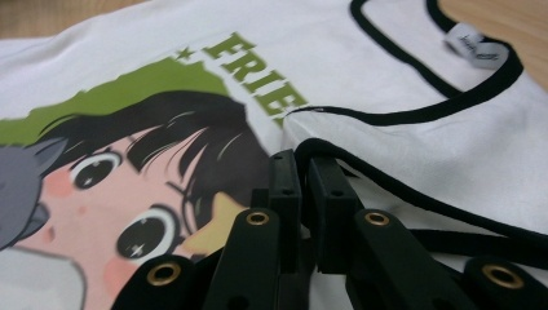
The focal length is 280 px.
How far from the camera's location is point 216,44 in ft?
0.626

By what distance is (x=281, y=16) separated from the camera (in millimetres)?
207

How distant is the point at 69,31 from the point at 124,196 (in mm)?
151

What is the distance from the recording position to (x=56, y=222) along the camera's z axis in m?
0.120

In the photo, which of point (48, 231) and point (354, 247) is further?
point (48, 231)

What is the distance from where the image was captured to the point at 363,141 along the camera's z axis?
4.84 inches

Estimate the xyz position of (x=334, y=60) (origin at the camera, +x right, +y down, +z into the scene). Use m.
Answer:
(0.038, -0.060, 0.176)

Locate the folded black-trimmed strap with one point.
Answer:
(361, 169)

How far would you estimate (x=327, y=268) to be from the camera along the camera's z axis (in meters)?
0.075

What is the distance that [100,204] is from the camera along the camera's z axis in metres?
0.124

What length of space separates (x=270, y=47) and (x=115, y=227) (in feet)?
0.458

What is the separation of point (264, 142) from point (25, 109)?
142 millimetres

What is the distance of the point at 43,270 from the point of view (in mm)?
109

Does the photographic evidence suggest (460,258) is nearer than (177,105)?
Yes

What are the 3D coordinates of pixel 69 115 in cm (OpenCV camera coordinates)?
(-11.5, -2.2, 15.7)

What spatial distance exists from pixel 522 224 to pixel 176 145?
0.471 ft

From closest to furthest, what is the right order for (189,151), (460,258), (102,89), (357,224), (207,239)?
(357,224) → (460,258) → (207,239) → (189,151) → (102,89)

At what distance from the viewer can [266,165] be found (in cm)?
13.3
